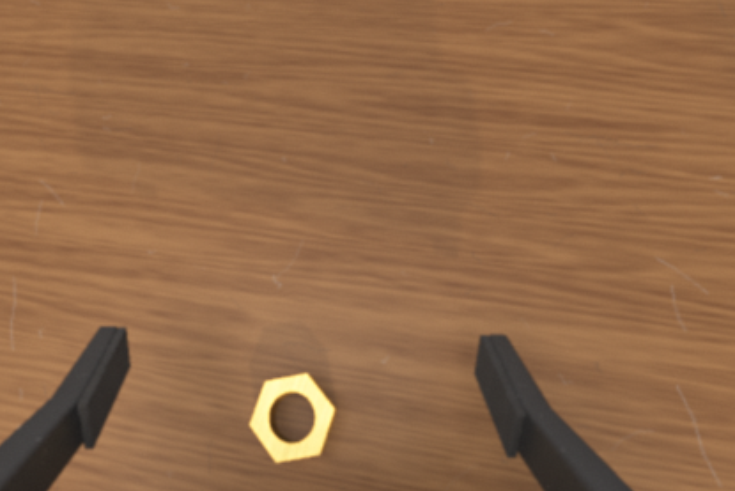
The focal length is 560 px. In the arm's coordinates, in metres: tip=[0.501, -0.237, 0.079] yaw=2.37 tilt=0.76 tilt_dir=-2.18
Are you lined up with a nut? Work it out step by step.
Nut: pixel (270, 426)
Spot straight below the gripper: (319, 360)
Offset right in the picture ~ -0.014 m
Offset up in the picture ~ -0.022 m
Picture right, in the arm's axes = (cos(yaw), sin(yaw)) = (cos(2.37), sin(2.37)) = (-0.717, 0.697)
Picture up, in the arm's axes = (-sin(yaw), cos(yaw)) = (-0.697, -0.717)
Move = offset right * picture right + offset up * picture up = -0.014 * (-0.717, 0.697) + (-0.022) * (-0.697, -0.717) = (0.025, 0.006) m
Goal = tip + move = (0.501, -0.237) + (0.025, 0.006) = (0.526, -0.231) m
Distance to move = sqrt(0.025**2 + 0.006**2) = 0.026 m
Lined up (within 0.02 m)? 0.026 >= 0.02, so no
